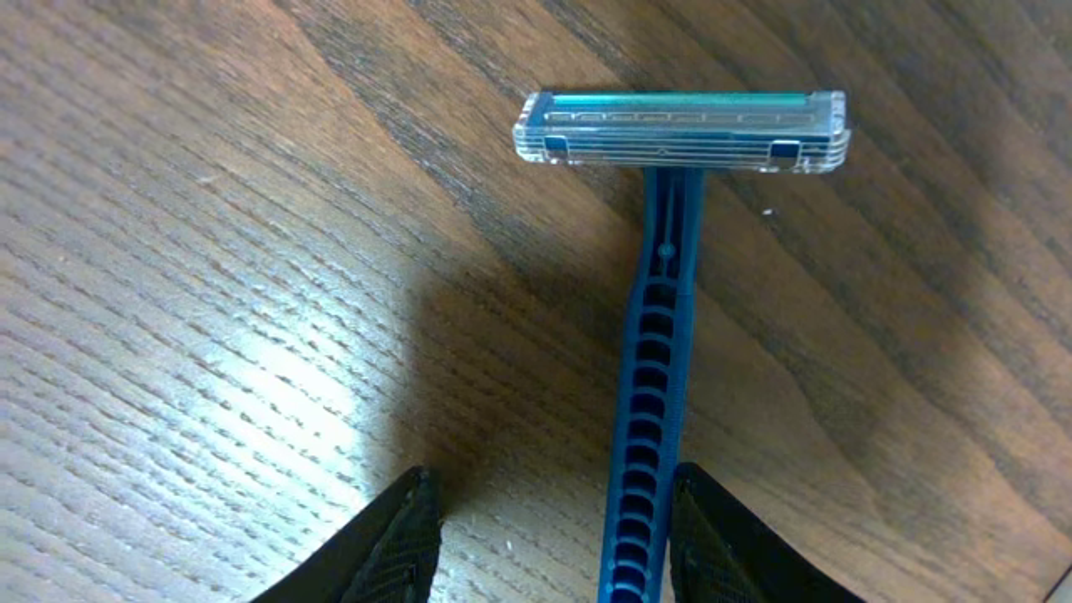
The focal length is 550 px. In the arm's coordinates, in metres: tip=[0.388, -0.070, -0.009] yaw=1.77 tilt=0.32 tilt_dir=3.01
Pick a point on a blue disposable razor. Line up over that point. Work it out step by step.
Blue disposable razor: at (664, 285)
Going straight down, the gripper lands at: (532, 481)
Error right in the picture ≈ 0.022 m
Error up in the picture ≈ 0.036 m
Picture right, in the arm's axes = (cos(yaw), sin(yaw)) = (cos(1.77), sin(1.77)) = (-0.198, 0.980)
Picture up, in the arm's axes = (-sin(yaw), cos(yaw)) = (-0.980, -0.198)
Move = error right · picture right + error up · picture up = 0.022 · (-0.198, 0.980) + 0.036 · (-0.980, -0.198) = (-0.040, 0.014) m
Goal = tip + move = (0.388, -0.070) + (-0.040, 0.014) = (0.348, -0.056) m
Distance to move = √((-0.040)² + 0.014²) = 0.042 m
Lined up already (within 0.02 m)? 0.042 ≥ 0.02, so no
